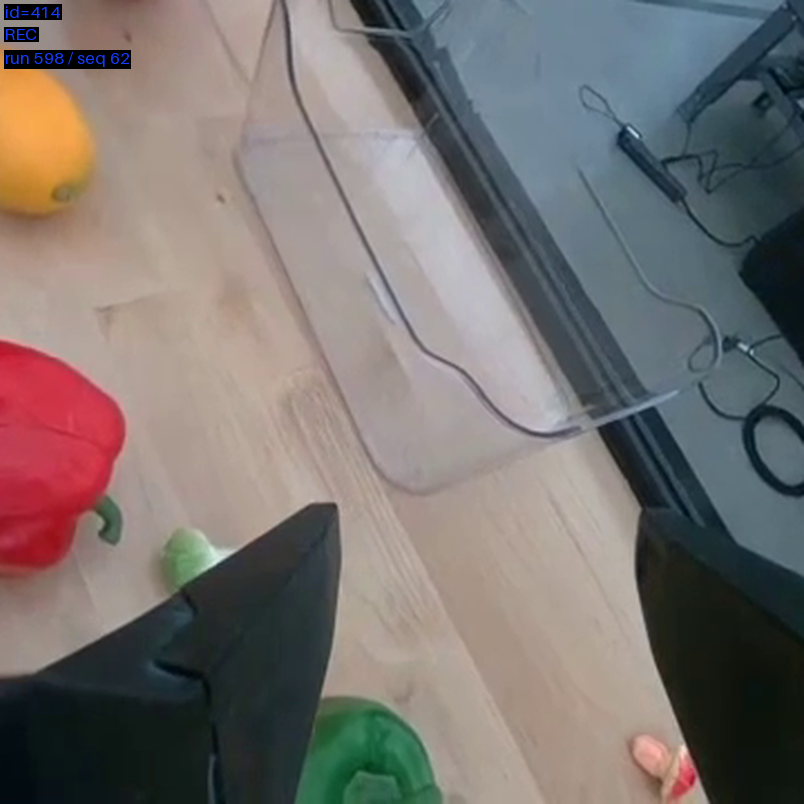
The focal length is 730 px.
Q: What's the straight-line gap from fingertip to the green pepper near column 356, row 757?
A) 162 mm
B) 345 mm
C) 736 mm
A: A
